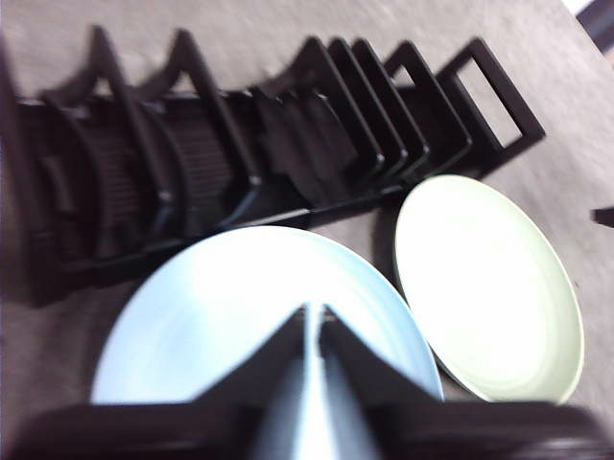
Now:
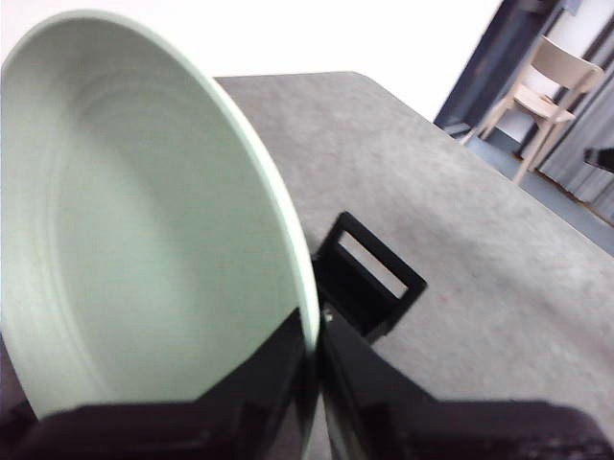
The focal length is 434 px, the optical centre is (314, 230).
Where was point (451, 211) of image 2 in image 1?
[567, 104]
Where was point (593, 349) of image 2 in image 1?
out of view
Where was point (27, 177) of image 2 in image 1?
out of view
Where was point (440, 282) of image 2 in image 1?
[539, 162]
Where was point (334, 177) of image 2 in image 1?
[458, 22]
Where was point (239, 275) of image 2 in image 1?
out of view
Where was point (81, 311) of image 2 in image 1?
out of view
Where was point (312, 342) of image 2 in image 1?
moved
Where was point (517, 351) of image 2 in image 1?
[594, 251]
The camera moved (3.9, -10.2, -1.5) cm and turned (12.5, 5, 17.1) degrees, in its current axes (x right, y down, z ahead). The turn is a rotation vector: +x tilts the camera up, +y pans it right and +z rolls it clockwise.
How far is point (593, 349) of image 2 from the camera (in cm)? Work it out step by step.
In image 1: out of view, so can't triangulate
Estimated depth ≈ 59.2 cm
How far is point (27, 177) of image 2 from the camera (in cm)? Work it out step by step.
In image 1: out of view, so can't triangulate
Estimated depth ≈ 20.2 cm
